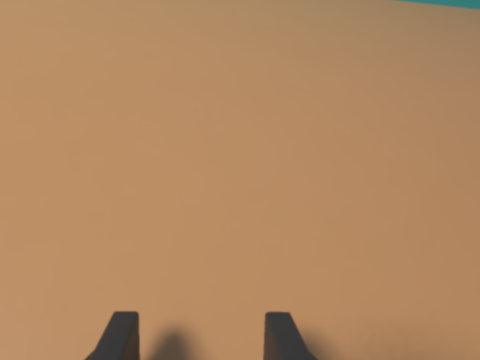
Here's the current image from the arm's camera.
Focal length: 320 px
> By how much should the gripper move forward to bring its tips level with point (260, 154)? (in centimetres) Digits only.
10.8
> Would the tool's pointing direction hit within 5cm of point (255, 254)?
yes
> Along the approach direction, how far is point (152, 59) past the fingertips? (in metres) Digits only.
0.178
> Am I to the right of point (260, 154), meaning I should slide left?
no
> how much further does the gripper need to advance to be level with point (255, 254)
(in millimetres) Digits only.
52
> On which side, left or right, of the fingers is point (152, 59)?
left
